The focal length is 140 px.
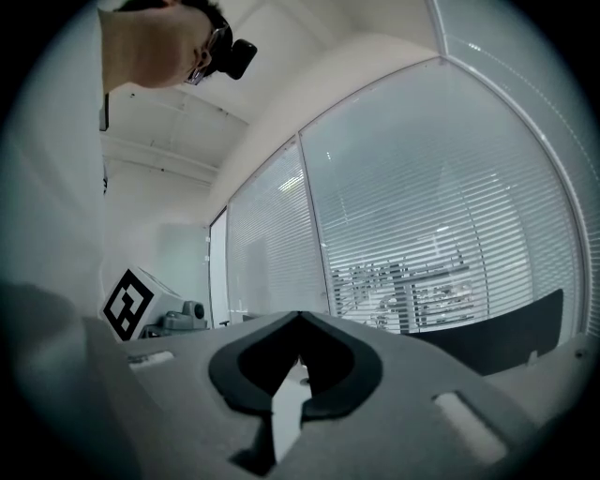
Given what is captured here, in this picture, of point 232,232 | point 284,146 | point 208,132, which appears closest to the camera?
point 284,146

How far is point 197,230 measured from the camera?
2057mm

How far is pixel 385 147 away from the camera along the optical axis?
530 mm

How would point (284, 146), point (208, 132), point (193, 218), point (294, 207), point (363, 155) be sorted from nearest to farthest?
point (363, 155) → point (294, 207) → point (284, 146) → point (208, 132) → point (193, 218)

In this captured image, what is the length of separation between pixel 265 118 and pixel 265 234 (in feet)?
4.946

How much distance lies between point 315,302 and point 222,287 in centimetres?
140.9

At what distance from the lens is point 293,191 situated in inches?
35.07

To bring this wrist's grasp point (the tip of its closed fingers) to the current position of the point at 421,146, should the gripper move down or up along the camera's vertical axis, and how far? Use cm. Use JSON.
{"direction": "up", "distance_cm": 44.4}

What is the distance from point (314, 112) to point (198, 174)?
250.9 cm

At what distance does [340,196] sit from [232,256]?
120.3cm

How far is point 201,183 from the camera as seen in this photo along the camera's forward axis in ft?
7.731

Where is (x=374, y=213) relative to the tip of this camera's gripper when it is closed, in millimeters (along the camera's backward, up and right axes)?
(-445, 164, 315)

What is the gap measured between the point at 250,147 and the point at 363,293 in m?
1.860

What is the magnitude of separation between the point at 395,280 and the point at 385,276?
0.040m

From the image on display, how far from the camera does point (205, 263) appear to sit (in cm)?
200.3

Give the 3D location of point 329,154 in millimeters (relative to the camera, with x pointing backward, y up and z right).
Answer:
(-739, 494, 164)

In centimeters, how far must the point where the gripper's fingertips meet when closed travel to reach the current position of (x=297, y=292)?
70.2

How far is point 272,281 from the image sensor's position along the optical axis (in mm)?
915

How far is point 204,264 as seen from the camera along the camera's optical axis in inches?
78.38

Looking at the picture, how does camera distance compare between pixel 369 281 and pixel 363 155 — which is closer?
pixel 369 281

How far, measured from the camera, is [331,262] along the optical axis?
2.161 ft

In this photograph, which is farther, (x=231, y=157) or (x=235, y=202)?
(x=231, y=157)

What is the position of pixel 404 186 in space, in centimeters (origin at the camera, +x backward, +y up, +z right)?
(-47.5, 21.5, 41.4)

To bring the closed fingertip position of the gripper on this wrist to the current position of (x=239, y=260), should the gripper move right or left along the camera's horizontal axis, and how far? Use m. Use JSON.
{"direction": "left", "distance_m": 0.565}

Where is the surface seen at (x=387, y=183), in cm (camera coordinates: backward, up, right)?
(-52.2, 23.8, 36.5)

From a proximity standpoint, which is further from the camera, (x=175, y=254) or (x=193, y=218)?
(x=193, y=218)

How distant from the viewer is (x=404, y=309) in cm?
42.4
